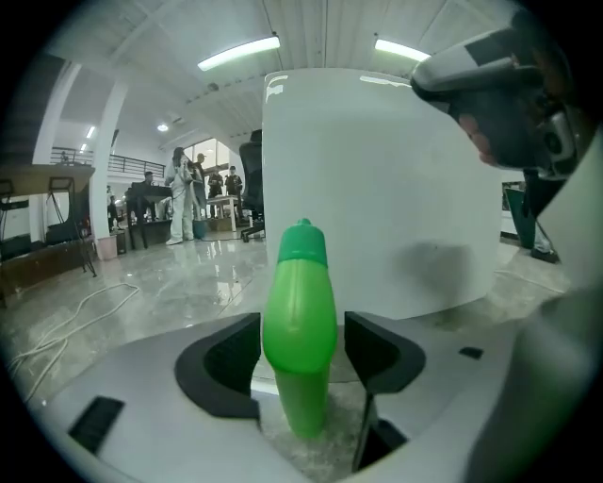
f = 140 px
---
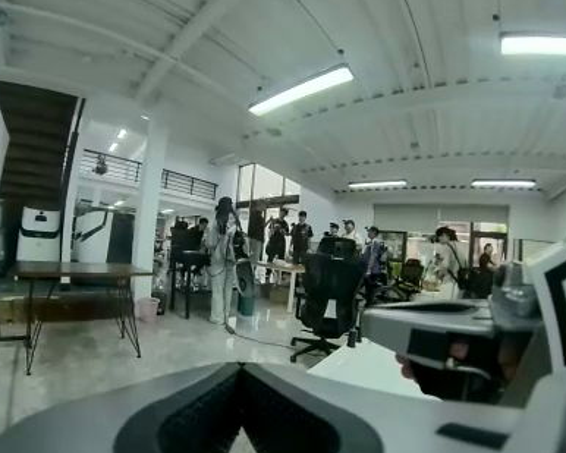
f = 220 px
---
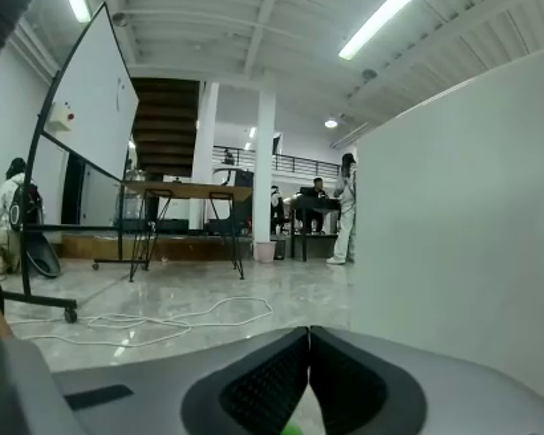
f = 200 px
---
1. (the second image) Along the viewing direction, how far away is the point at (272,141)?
380.4 cm
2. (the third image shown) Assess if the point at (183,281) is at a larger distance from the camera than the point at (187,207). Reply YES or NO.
NO
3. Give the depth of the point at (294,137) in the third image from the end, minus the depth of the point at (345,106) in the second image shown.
-252.6 cm
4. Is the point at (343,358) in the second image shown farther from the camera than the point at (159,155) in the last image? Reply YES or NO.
NO
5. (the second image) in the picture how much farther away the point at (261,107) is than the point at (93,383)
149.4 cm
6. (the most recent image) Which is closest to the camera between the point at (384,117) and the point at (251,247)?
the point at (251,247)
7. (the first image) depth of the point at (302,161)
23.8 cm
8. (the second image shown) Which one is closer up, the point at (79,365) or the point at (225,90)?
the point at (79,365)
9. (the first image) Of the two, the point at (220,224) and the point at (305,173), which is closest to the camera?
the point at (305,173)
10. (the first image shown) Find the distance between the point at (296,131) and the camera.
22.7 cm
